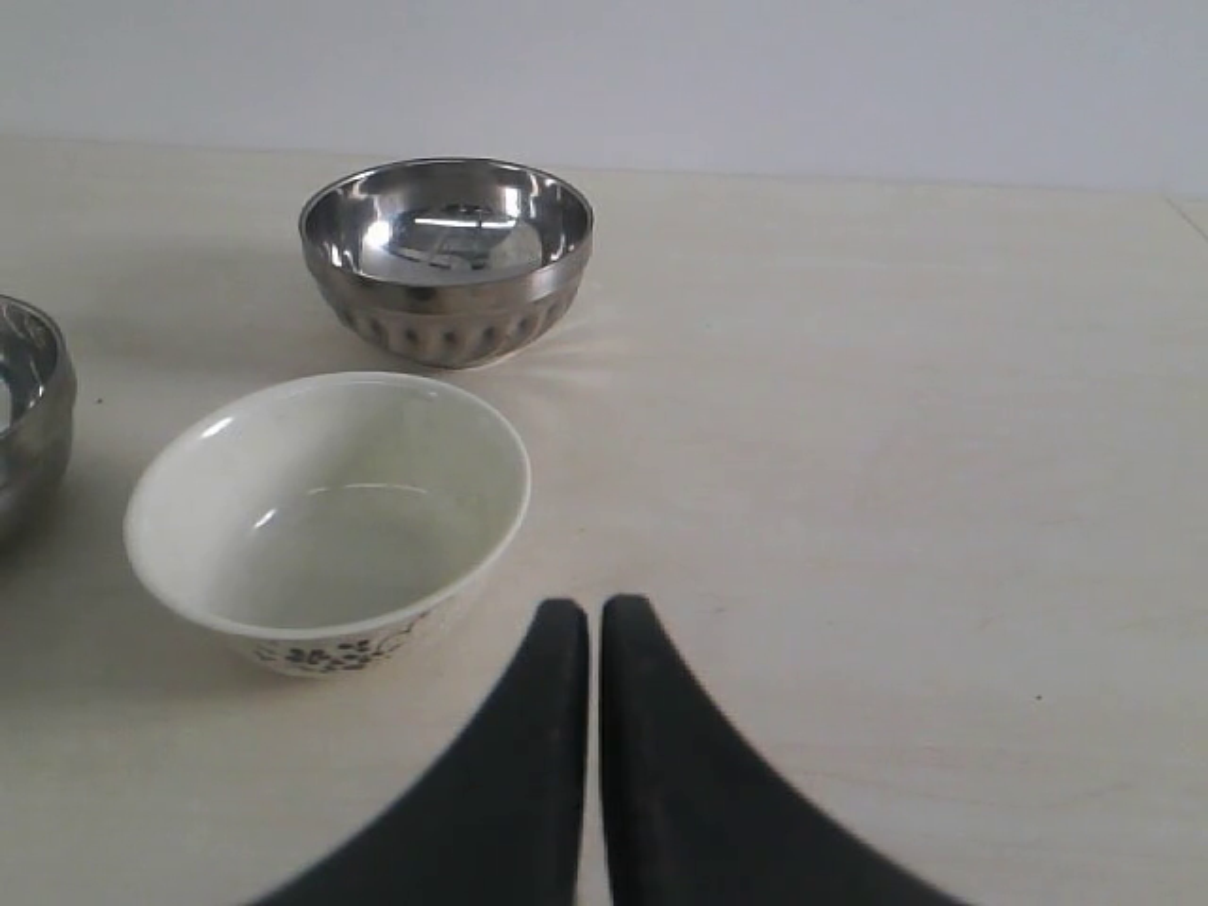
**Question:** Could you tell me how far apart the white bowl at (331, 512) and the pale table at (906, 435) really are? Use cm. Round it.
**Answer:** approximately 26 cm

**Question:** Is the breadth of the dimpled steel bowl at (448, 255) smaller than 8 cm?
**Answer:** no

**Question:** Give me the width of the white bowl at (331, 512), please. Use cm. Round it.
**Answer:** approximately 13 cm

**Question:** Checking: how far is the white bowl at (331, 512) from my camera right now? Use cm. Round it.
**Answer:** approximately 37 cm

